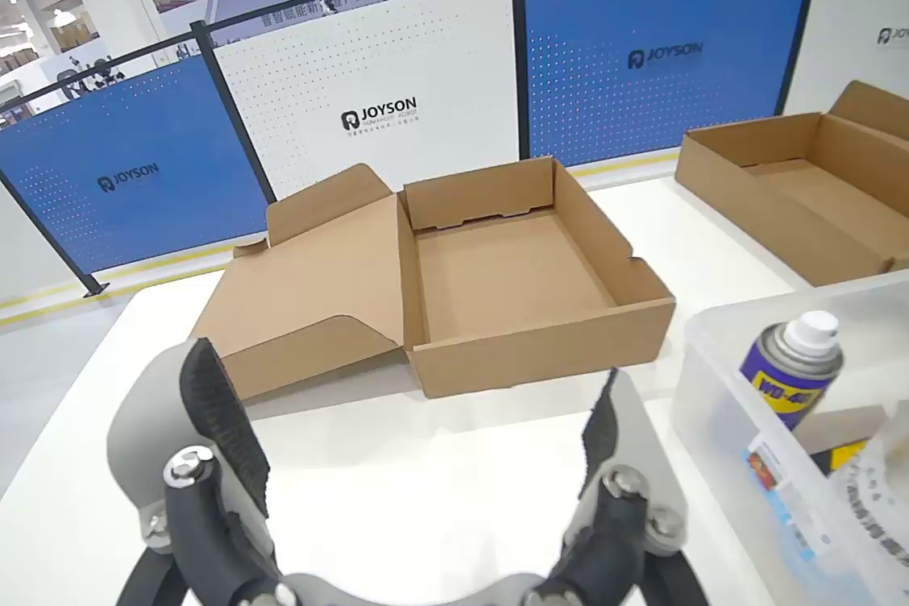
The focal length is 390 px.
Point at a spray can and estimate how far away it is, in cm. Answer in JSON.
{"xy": [794, 361], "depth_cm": 20.1}
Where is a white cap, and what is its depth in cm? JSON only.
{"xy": [811, 334], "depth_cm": 19.3}
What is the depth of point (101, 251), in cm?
248.1
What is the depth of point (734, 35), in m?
1.84
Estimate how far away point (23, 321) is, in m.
2.52
